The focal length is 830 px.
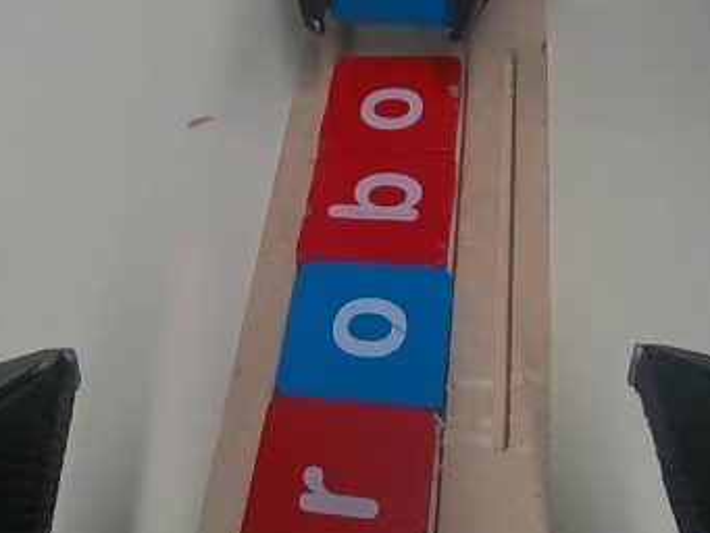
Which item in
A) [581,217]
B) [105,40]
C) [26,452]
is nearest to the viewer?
[26,452]

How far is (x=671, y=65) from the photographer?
191mm

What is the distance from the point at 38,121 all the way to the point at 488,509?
5.70 inches

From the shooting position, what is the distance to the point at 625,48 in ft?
0.642

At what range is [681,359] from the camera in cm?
9.6

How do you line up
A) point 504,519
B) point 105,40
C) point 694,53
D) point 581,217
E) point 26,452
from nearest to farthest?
point 26,452, point 504,519, point 581,217, point 694,53, point 105,40

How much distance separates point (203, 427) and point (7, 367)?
0.057 m

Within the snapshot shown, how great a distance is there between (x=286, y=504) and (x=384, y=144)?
0.079 metres

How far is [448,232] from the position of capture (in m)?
0.158

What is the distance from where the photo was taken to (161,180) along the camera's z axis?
184 mm

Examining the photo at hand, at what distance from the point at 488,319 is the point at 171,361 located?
0.059 m

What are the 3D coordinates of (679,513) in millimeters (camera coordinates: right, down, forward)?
(37, 28, 96)

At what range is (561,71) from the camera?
19.3 cm

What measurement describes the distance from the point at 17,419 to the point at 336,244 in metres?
0.083

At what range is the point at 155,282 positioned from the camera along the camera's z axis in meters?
0.167

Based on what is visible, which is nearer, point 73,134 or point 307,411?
point 307,411

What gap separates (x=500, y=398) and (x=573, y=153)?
0.064 m

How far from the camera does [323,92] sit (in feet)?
0.621

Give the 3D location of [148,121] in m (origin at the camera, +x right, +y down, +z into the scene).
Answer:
(-0.050, -0.035, 0.197)

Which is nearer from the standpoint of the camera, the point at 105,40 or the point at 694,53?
the point at 694,53

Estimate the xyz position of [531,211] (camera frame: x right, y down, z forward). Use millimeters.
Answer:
(34, -11, 163)

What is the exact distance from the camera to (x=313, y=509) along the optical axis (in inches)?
4.90

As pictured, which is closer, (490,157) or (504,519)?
(504,519)
